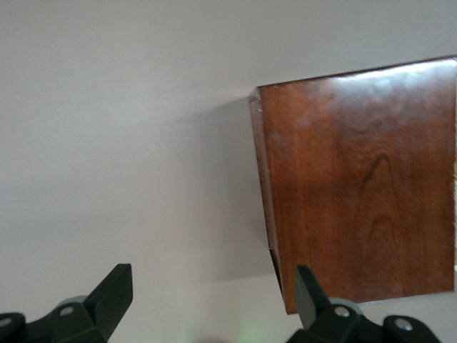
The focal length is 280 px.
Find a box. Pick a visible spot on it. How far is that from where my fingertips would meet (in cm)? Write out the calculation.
Where the fingertips would meet: at (213, 279), depth ~ 16.4 cm
Box: at (364, 186), depth ~ 38.2 cm
Forward = object depth - fingertip depth = 38.2 - 16.4 = 21.8 cm
Right of the fingertips ~ 19.6 cm
Down from the fingertips ~ -4.6 cm
Total distance = sqrt(forward**2 + right**2 + down**2) = sqrt(21.8**2 + 19.6**2 + (-4.6)**2) = 29.7 cm
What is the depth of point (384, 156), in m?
0.374
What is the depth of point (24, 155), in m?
0.593
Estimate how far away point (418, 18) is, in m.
0.532
